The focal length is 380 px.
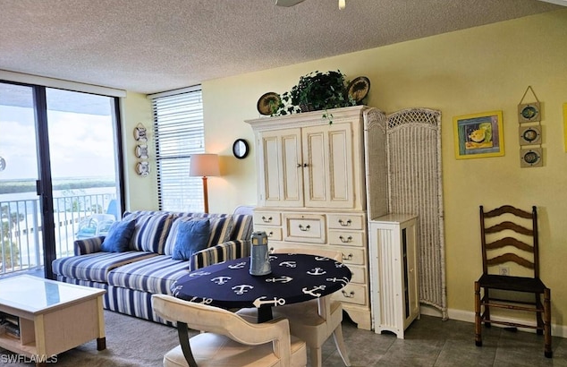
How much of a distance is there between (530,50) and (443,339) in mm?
2293

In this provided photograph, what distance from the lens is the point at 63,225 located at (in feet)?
15.3

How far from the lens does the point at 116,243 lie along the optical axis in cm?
431

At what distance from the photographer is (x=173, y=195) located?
5.26 metres

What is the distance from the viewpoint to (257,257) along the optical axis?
2.08 meters

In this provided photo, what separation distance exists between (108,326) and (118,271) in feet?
1.59

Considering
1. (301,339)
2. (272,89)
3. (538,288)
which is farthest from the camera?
(272,89)

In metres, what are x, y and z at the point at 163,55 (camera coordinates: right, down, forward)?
(-1.11, -1.18, 3.56)

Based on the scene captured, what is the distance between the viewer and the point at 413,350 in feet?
9.04

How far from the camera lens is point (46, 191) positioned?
4311 mm

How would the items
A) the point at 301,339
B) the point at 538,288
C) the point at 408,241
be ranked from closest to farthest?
1. the point at 301,339
2. the point at 538,288
3. the point at 408,241

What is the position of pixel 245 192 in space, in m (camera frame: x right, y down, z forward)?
(-0.45, 0.10, 4.51)

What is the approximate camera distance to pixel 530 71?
9.62 feet

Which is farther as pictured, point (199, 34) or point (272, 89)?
point (272, 89)

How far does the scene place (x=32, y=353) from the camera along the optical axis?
8.69 ft

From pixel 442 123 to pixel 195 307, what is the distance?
8.66ft

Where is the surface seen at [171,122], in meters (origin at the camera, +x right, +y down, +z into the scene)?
(-1.53, -0.83, 5.23)

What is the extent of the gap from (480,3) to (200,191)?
3.64 meters

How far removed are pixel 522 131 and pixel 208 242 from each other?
9.45 feet

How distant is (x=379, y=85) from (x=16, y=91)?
12.5ft

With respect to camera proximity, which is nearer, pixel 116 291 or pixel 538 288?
pixel 538 288

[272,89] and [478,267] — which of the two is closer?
[478,267]

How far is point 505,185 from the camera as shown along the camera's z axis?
306cm
